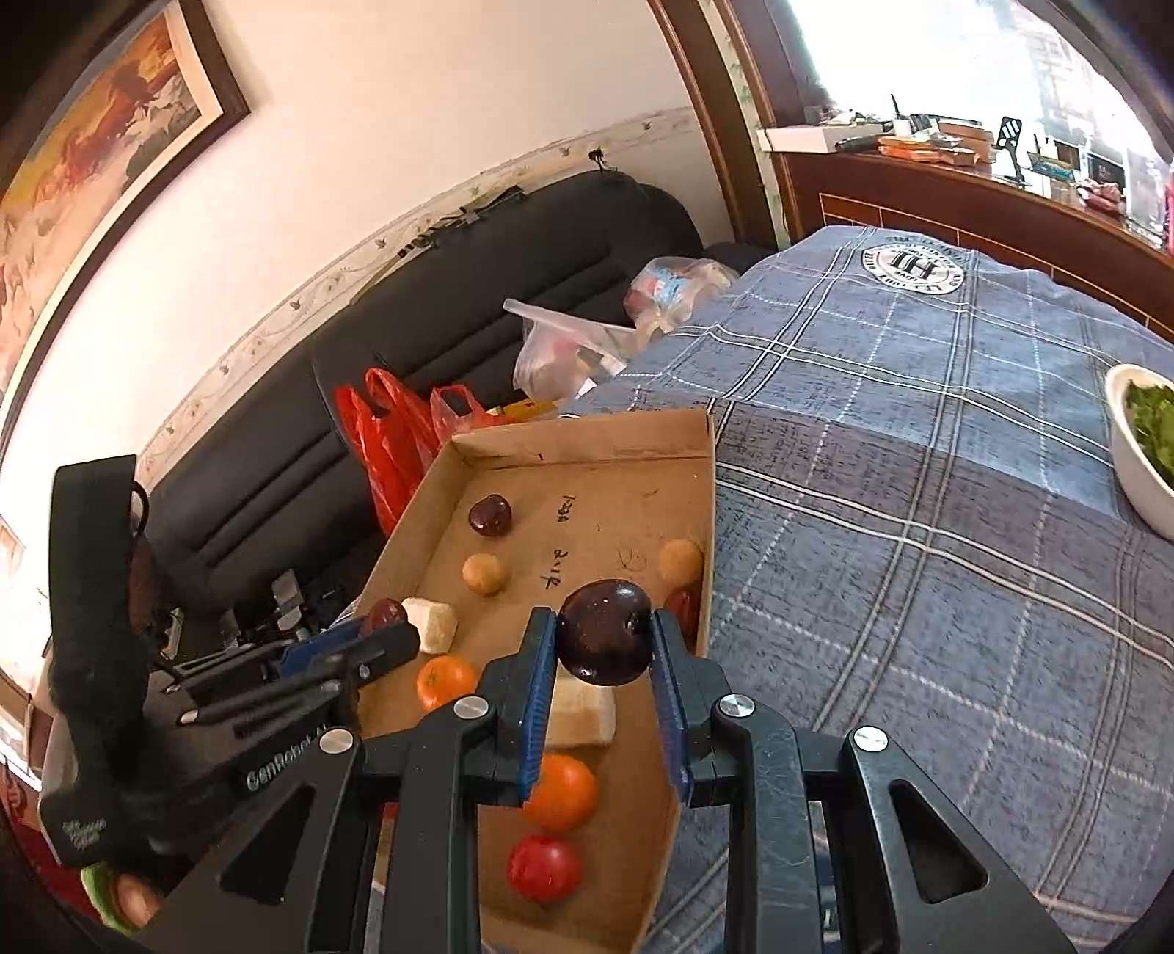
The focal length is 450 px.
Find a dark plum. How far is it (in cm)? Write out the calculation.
Pixel: (605, 621)
Endpoints: (603, 580), (603, 685)
Apparent span = 685 - 580 = 105 px
Real span ≈ 2.8 cm
Depth = focal length × real span / apparent span = 450 × 2.8 / 105 = 12.0 cm
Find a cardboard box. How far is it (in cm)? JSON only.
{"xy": [596, 492], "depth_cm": 30.3}
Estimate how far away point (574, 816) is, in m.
0.16
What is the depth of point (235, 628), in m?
0.81
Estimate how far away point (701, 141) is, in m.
1.11
